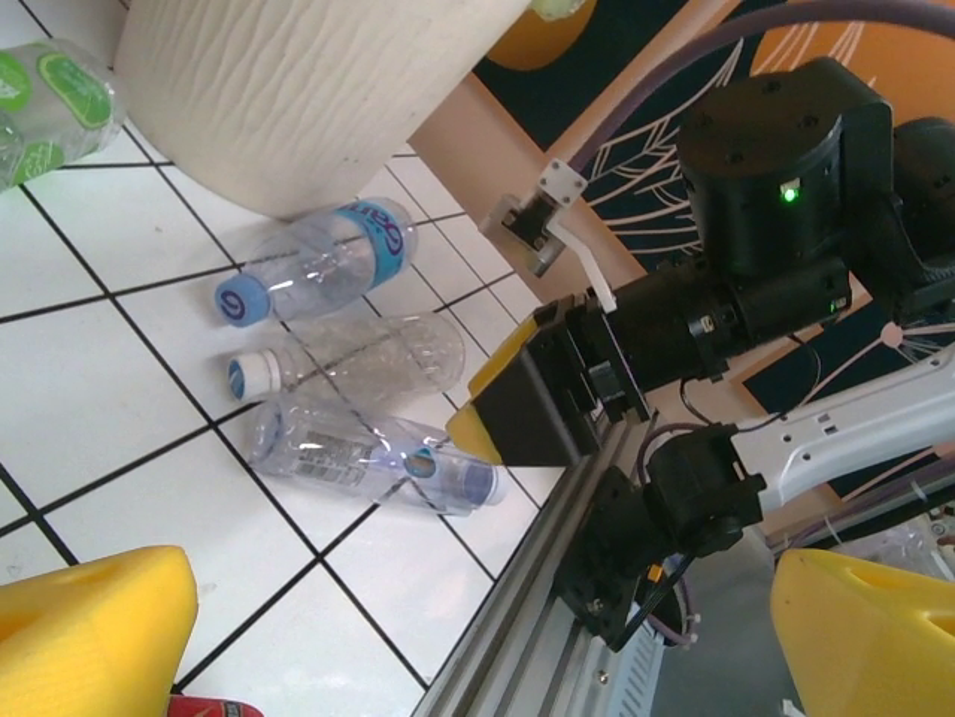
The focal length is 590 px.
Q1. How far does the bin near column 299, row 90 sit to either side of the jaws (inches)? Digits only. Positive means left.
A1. 4.9

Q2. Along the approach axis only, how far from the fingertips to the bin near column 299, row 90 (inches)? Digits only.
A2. 14.8

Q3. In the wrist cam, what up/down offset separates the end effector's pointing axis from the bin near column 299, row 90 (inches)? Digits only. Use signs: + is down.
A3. -2.4

